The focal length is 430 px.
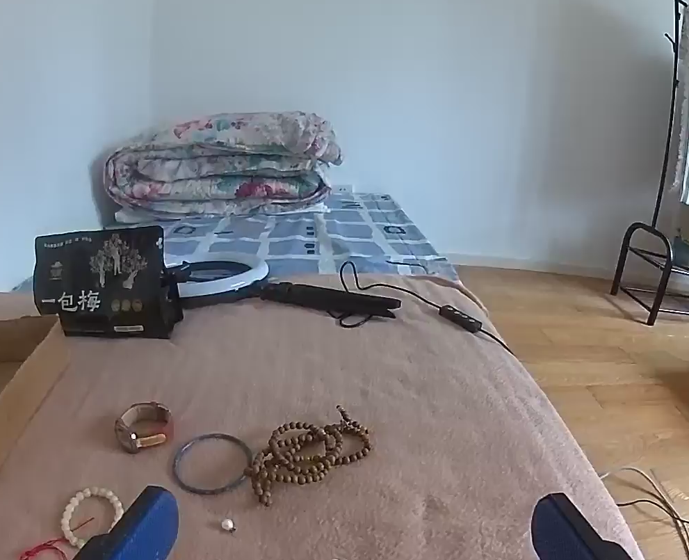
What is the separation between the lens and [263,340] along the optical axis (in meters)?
0.548

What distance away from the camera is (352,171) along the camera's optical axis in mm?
1782

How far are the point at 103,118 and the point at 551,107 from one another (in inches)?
70.98

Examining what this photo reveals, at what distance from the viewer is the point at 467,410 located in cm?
41.9

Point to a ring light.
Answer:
(223, 279)

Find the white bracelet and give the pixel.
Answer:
[91, 515]

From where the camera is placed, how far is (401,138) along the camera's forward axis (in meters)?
1.740

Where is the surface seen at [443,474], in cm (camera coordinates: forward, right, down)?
(33.7, 8.7, 16.6)

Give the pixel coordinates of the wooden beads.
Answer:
(310,449)

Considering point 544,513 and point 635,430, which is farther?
point 635,430

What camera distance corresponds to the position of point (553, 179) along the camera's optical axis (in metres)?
1.814

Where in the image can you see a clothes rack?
(669, 125)

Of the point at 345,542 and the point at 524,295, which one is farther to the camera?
the point at 524,295

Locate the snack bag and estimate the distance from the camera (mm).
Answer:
(105,282), 539 mm

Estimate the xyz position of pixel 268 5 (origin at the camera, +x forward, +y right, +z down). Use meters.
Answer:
(1.498, -0.309, -1.160)

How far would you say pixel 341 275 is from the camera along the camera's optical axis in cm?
78.8

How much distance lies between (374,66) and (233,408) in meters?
1.603

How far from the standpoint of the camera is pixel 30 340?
1.528 ft

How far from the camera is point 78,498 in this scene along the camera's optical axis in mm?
275

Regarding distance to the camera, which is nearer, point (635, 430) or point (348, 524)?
point (348, 524)

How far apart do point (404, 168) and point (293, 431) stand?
1.569m

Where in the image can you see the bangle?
[213,463]

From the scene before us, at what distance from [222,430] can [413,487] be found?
0.616ft
